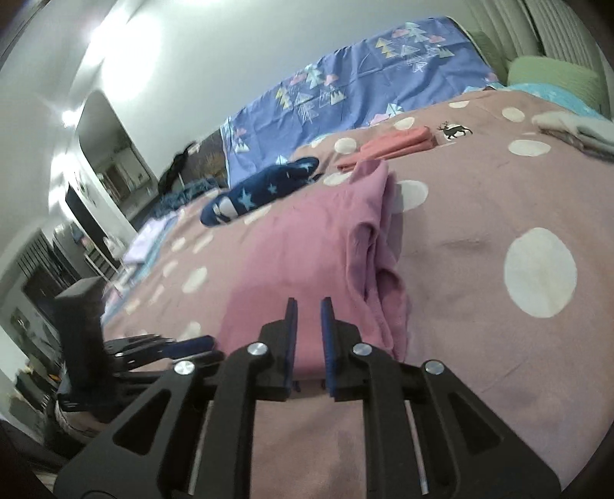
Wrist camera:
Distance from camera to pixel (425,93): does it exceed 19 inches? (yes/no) yes
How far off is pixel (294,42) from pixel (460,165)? Going straight from pixel (460,165) to pixel (294,42) covers 50.5 inches.
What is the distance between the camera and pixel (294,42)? Pixel (294,42) sits 37.9 inches from the camera.
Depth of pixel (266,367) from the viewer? The z-distance from the camera to pixel (266,367) is 3.0 inches.
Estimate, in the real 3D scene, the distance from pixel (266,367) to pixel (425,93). In the real scene, pixel (266,367) and pixel (425,93) are separated by 43.6 inches, point to point.
